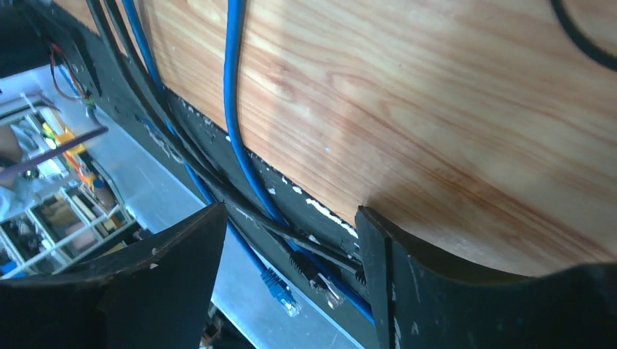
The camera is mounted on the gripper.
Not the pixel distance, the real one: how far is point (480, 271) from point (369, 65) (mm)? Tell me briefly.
My estimate is 70 millimeters.
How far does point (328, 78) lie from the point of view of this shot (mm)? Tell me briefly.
119 millimeters from the camera.
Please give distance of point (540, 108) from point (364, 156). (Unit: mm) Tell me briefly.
That's roughly 63 millimeters.
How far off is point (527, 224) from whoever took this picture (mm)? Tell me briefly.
About 97 millimeters from the camera.
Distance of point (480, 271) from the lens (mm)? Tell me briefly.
The depth is 69 millimeters.
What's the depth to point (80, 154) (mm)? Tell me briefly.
Point (80, 154) sits about 684 millimeters away.
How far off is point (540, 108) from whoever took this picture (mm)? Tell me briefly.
I'd estimate 78 millimeters.
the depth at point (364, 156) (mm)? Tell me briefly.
Point (364, 156) sits about 130 millimeters away.
